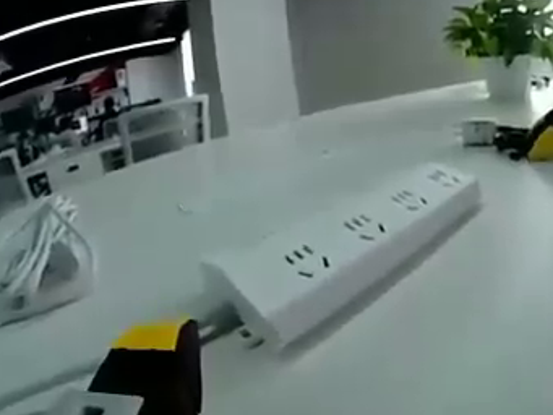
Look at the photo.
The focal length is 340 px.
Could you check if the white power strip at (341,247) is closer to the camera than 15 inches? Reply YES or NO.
YES
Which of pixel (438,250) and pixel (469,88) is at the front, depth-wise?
Pixel (438,250)
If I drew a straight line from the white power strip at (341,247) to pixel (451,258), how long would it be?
Around 2.8 inches
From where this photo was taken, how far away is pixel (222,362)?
Around 6.4 inches
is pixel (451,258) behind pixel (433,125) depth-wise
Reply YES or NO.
NO
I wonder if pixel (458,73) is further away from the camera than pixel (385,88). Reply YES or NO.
NO
